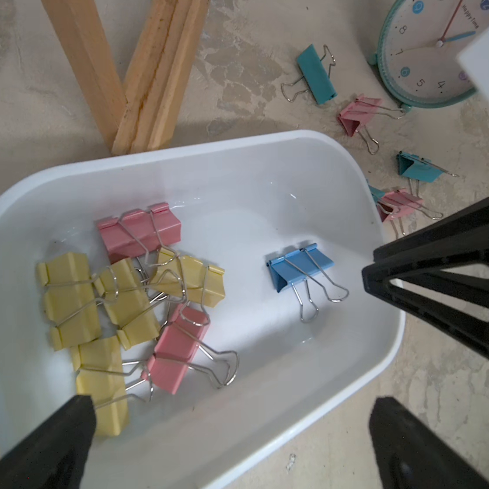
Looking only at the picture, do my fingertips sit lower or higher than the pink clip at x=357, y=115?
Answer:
In the picture, the fingertips appear lower than the pink clip at x=357, y=115.
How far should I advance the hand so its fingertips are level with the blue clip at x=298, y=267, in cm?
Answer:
Looks like 14.8 cm.
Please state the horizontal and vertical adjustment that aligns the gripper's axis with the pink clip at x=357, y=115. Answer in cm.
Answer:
The gripper should go 13.1 cm right and 6.0 cm up.
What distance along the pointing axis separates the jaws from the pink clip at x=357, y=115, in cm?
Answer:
Approx. 28.0 cm.
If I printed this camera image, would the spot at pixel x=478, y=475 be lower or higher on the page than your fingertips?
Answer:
In the camera image, the spot at pixel x=478, y=475 appears lower than the fingertips.
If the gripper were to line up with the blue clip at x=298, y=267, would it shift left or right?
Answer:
Should be right.
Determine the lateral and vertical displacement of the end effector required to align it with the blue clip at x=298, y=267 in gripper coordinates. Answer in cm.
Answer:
Aligning the claw with the blue clip at x=298, y=267 in gripper coordinates takes 5.2 cm right and 3.8 cm down.
